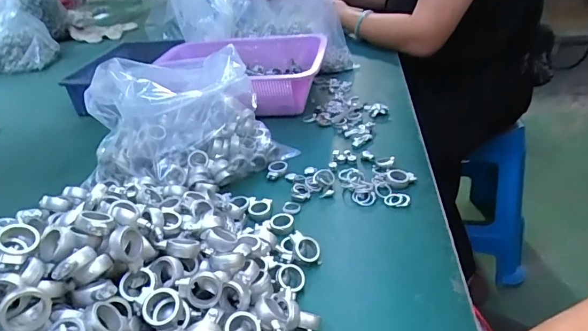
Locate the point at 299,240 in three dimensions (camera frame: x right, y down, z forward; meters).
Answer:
(0.005, 0.073, 0.412)

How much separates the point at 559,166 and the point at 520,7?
94.3 cm

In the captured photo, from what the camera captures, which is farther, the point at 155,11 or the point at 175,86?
the point at 155,11

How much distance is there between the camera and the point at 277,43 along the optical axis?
78.4cm

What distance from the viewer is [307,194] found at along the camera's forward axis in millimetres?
501

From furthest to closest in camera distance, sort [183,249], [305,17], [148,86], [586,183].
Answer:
1. [586,183]
2. [305,17]
3. [148,86]
4. [183,249]

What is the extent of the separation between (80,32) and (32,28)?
195 millimetres

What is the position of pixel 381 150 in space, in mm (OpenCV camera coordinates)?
(114, -20, 555)

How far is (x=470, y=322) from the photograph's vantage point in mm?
338

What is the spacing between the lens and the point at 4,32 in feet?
3.260

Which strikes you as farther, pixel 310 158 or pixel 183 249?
pixel 310 158

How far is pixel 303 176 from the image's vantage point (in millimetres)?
530

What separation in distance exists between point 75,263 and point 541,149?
67.94 inches

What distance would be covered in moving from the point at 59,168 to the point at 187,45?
0.320m

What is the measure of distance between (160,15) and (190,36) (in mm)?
74

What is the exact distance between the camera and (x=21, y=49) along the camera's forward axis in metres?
1.030

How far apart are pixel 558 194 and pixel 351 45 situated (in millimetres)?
1056

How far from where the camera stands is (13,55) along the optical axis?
101.9 cm

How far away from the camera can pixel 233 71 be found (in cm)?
49.3

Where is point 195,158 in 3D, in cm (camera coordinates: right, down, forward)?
(-12.3, -0.9, 53.3)

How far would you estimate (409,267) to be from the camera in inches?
15.63

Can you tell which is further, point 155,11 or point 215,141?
point 155,11

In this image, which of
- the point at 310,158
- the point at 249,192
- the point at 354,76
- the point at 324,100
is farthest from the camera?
the point at 354,76
